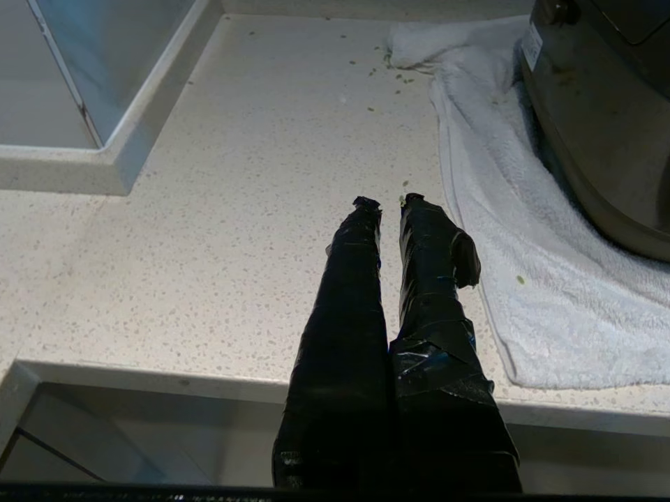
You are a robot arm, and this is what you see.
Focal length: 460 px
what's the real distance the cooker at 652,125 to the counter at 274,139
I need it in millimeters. They're about 344 millimeters apart.
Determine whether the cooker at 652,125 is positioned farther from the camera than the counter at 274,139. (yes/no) no
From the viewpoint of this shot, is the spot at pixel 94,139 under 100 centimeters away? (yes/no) yes
